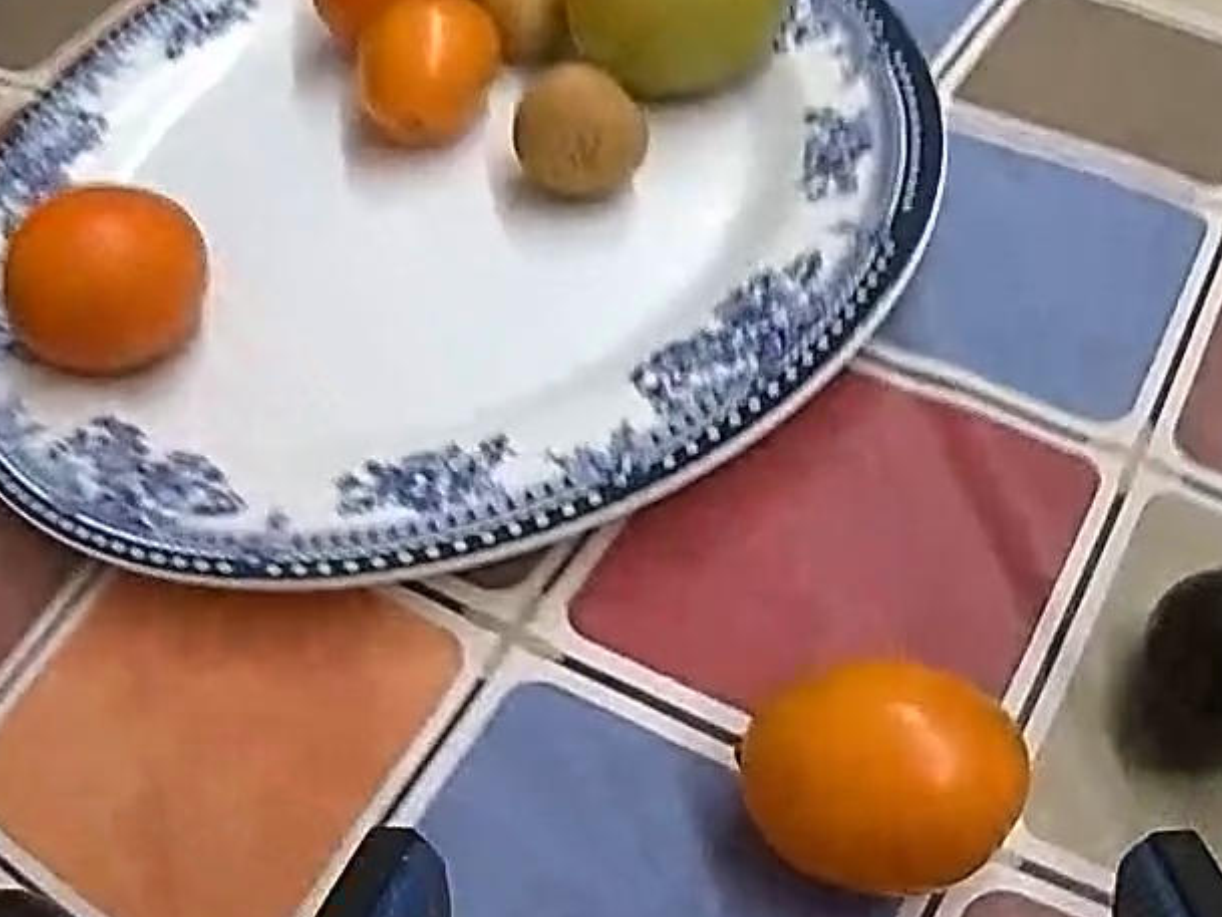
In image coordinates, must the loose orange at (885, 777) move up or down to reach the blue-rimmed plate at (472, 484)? Up.
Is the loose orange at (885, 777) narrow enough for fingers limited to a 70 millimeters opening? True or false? True.
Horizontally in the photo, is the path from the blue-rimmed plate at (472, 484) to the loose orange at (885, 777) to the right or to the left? Right.
